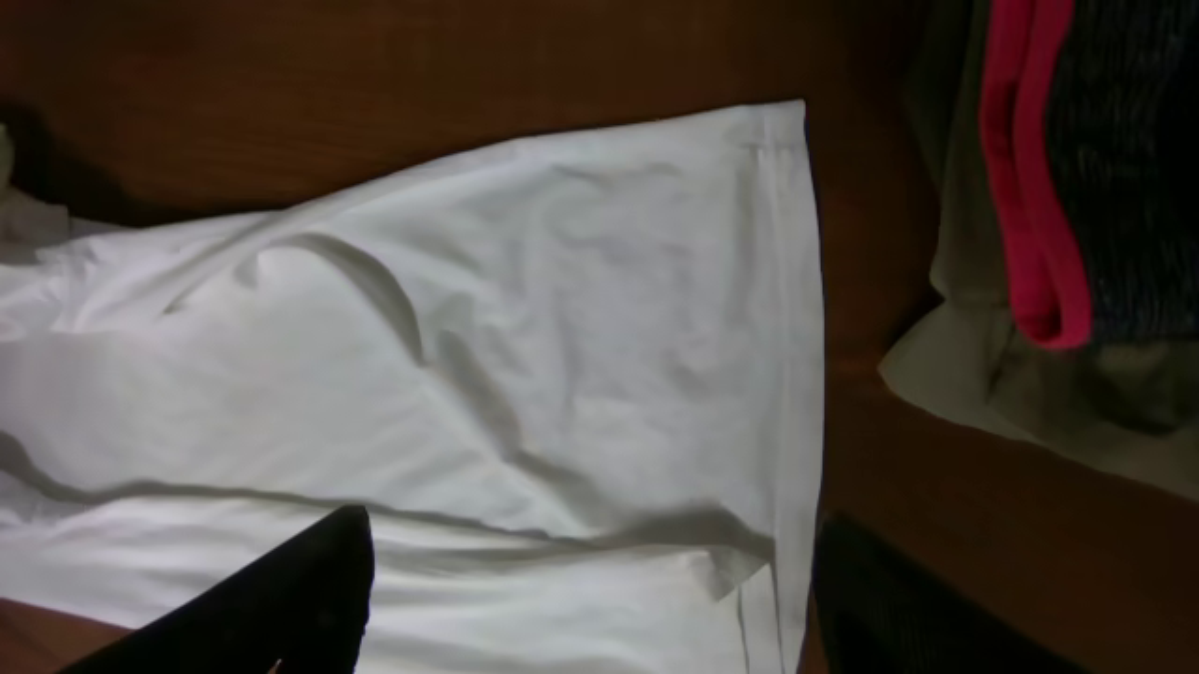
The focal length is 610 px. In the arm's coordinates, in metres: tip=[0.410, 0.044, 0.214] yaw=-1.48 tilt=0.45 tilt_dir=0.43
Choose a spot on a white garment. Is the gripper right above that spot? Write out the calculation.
White garment: pixel (493, 347)
Spot straight below the gripper: (665, 397)
Gap right in the image ≈ -0.092 m
Gap up in the image ≈ 0.024 m
Image right, in the arm's axes = (cos(yaw), sin(yaw)) = (cos(-1.48), sin(-1.48)) = (0.091, -0.996)
Image up, in the arm's axes = (-sin(yaw), cos(yaw)) = (0.996, 0.091)
Move = gap right × image right + gap up × image up = -0.092 × (0.091, -0.996) + 0.024 × (0.996, 0.091) = (0.016, 0.094) m
Goal = tip + move = (0.410, 0.044) + (0.016, 0.094) = (0.426, 0.138) m
Distance to move = √(0.016² + 0.094²) = 0.095 m
Lined up (within 0.02 m)? 0.095 ≥ 0.02, so no
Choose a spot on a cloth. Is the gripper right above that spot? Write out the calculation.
Cloth: pixel (1096, 401)
Spot straight below the gripper: (665, 397)
Gap right in the image ≈ 0.178 m
Gap up in the image ≈ 0.007 m
Image right, in the arm's axes = (cos(yaw), sin(yaw)) = (cos(-1.48), sin(-1.48)) = (0.091, -0.996)
Image up, in the arm's axes = (-sin(yaw), cos(yaw)) = (0.996, 0.091)
Move = gap right × image right + gap up × image up = 0.178 × (0.091, -0.996) + 0.007 × (0.996, 0.091) = (0.023, -0.177) m
Goal = tip + move = (0.410, 0.044) + (0.023, -0.177) = (0.433, -0.133) m
Distance to move = √(0.023² + (-0.177)²) = 0.178 m
Lined up (within 0.02 m)? 0.178 ≥ 0.02, so no
